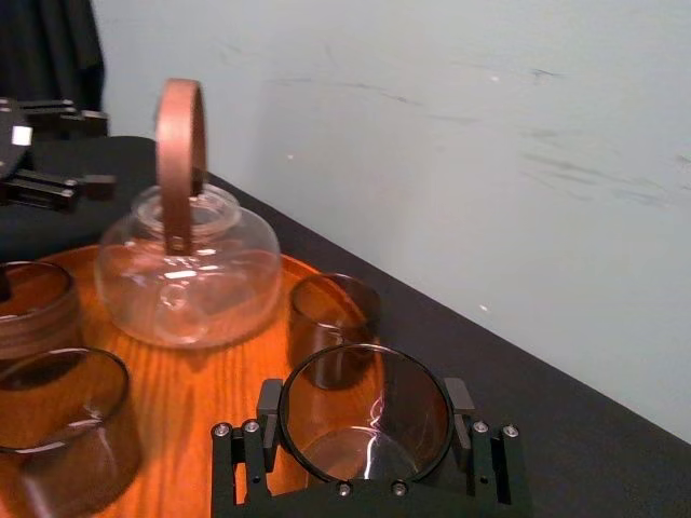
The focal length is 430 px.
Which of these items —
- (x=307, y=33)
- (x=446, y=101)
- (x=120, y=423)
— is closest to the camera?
(x=120, y=423)

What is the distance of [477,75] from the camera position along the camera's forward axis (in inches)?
13.54

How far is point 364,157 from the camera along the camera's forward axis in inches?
17.62

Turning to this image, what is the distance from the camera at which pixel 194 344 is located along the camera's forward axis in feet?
0.997

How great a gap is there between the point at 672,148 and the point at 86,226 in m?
0.537

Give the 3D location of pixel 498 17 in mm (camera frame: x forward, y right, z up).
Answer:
(321, 114, 189)

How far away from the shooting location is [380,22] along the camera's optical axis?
1.277 feet

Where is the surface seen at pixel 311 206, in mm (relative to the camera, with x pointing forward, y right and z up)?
(527, -45, 73)

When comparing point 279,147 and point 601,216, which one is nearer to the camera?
point 601,216

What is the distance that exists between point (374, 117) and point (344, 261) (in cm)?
15.5

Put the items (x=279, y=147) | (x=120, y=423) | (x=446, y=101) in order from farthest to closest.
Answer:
(x=279, y=147)
(x=446, y=101)
(x=120, y=423)

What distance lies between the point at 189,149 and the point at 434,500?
0.729 feet

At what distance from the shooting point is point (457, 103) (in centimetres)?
36.2

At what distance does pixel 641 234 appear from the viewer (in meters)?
0.298

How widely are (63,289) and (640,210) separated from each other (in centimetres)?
41.0

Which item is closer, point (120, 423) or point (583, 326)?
point (120, 423)

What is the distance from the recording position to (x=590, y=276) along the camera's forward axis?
0.329 m

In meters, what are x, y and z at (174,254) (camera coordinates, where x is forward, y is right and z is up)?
(0.274, -0.112, 0.007)

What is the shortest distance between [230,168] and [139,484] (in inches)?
18.89

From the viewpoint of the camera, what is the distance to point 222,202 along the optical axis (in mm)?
334

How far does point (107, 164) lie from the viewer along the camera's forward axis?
635 mm

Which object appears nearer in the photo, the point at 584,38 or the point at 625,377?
the point at 584,38

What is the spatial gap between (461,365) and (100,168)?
0.576 metres
